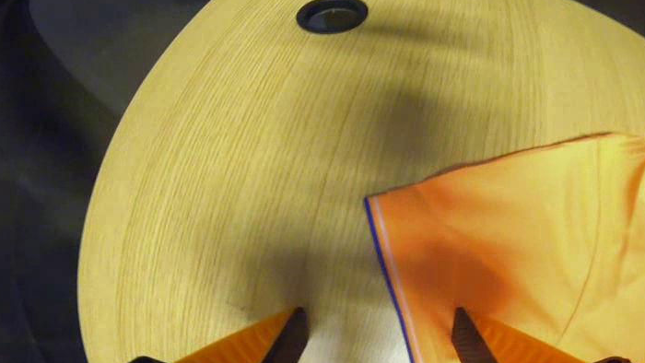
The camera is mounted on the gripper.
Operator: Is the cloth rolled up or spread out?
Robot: The cloth is spread out.
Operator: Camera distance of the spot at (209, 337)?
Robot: Around 16.5 cm
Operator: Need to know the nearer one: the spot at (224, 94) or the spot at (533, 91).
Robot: The spot at (533, 91)
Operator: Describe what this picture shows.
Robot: An orange cloth with a blue and white edge lies on a rounded, light wooden table with a dark round fitting near its far side, and two orange and black gripper fingers reach in from the bottom.
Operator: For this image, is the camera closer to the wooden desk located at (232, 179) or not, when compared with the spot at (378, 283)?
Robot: Nope
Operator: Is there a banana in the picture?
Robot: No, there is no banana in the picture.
